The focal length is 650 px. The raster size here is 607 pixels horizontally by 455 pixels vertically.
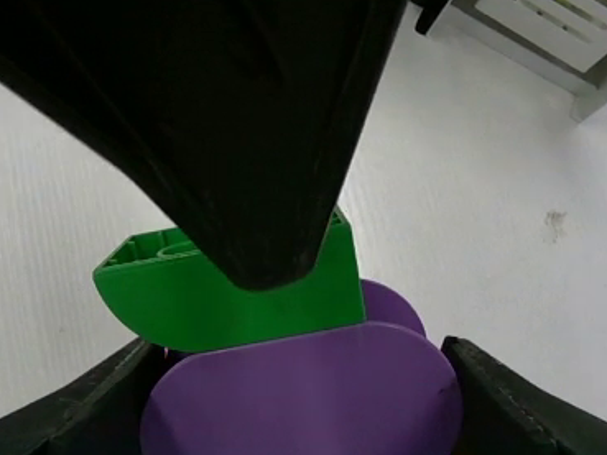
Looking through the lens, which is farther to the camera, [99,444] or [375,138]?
[375,138]

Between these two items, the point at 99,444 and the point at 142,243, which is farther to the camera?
the point at 142,243

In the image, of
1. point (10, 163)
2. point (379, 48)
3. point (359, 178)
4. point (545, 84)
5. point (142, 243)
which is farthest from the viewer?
point (545, 84)

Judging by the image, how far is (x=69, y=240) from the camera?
298mm

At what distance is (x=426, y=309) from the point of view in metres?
0.328

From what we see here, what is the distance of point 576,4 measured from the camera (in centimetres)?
33.3

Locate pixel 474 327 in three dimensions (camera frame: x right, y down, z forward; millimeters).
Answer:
(88, 52, 331)

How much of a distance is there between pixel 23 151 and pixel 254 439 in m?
0.234

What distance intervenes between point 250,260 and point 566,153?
1.095 feet

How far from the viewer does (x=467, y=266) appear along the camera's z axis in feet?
1.121

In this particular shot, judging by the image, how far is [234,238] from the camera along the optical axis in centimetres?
9.0

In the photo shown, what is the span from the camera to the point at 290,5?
0.216 ft

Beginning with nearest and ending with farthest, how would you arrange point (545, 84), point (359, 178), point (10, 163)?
point (10, 163)
point (359, 178)
point (545, 84)

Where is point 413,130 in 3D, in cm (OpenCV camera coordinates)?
(6.1, -5.3, 36.1)

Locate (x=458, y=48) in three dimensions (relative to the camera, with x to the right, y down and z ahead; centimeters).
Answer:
(9.1, -10.5, 38.7)

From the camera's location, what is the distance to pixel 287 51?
0.070 metres

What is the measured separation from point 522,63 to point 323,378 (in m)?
0.323

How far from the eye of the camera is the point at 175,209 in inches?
3.39

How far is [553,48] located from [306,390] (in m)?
0.309

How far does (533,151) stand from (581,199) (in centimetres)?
3.9

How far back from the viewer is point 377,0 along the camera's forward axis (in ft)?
0.210

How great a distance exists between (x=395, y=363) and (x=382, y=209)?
223mm
